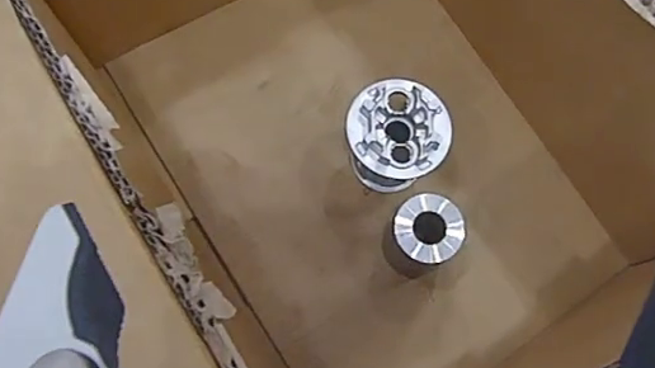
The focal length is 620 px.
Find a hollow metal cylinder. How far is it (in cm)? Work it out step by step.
Pixel: (400, 131)
Edges: (398, 79), (398, 189)
Size in pixels = 189 - 79 = 110 px
True size: about 6.2 cm
Depth = focal length * true size / size in pixels = 620 * 6.2 / 110 = 34.9 cm
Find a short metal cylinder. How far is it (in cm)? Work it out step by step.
Pixel: (423, 239)
Edges: (397, 209), (448, 261)
Size in pixels = sqrt((448 - 397)^2 + (261 - 209)^2) = 73 px
True size: about 3.7 cm
Depth = focal length * true size / size in pixels = 620 * 3.7 / 73 = 31.4 cm
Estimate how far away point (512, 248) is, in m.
0.38
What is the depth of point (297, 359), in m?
0.34
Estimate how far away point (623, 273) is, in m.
0.37
